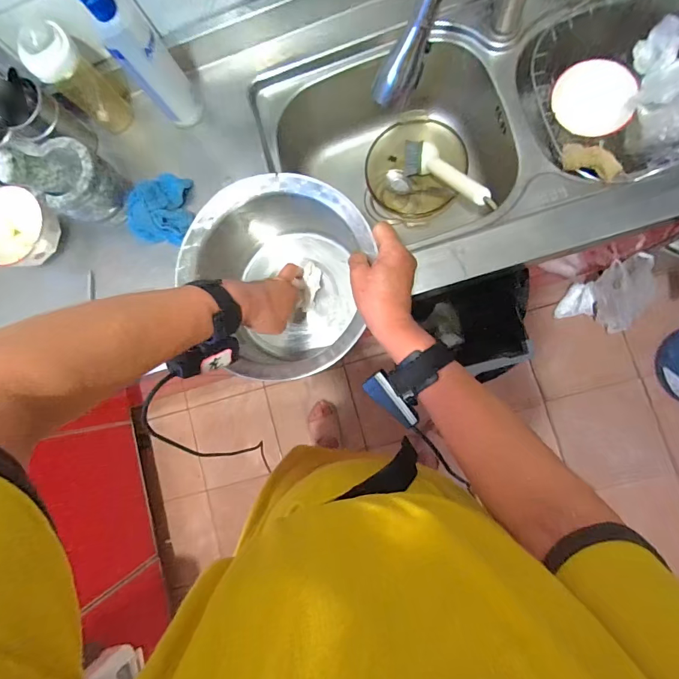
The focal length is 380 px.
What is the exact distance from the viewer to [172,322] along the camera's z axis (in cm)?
30.9

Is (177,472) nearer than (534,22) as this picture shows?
No

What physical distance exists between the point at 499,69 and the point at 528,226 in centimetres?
27.4

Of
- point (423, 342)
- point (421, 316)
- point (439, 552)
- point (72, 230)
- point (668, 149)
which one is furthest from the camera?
point (421, 316)

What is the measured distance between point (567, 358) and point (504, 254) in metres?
0.814

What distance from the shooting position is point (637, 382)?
1.144 meters

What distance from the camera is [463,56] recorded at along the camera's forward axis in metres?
0.654

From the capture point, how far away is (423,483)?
0.410 metres

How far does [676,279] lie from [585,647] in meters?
1.228

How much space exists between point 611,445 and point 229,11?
1390mm

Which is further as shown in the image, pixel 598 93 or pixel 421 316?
pixel 421 316

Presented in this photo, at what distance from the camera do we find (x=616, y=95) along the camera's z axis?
0.593 metres

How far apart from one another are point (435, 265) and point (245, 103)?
1.301 feet

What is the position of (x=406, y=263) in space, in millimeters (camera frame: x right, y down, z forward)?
(73, -83, 418)

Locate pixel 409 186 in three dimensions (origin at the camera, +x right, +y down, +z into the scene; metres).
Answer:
(0.135, -0.292, 0.735)

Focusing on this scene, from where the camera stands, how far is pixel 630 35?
610 millimetres

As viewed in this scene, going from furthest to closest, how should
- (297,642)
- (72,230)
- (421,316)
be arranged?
1. (421,316)
2. (72,230)
3. (297,642)

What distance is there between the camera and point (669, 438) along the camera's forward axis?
1.107 meters

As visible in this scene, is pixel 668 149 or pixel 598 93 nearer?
pixel 668 149

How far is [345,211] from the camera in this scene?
45.0 cm

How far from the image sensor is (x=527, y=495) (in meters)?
0.319

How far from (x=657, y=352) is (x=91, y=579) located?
1.760 metres

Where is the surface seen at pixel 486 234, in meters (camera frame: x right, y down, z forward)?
(0.206, -0.147, 0.539)
